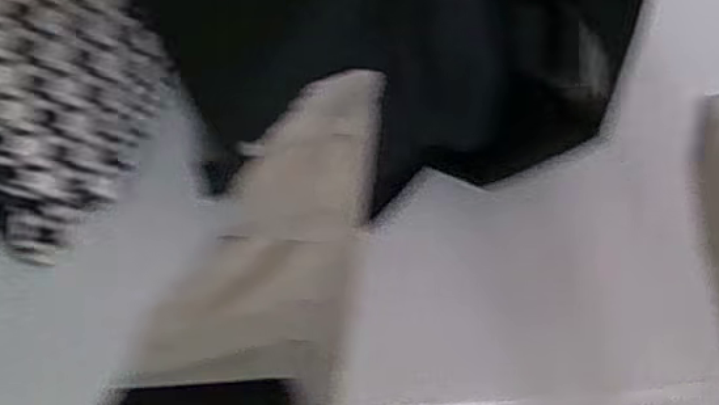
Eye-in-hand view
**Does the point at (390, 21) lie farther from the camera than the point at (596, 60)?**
no

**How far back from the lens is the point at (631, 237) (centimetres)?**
42.5 cm

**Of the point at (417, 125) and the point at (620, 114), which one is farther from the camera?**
the point at (620, 114)

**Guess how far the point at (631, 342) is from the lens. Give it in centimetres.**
38.8 cm

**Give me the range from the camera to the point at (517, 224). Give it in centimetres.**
42.5 cm

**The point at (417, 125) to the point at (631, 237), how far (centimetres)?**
15.7 cm

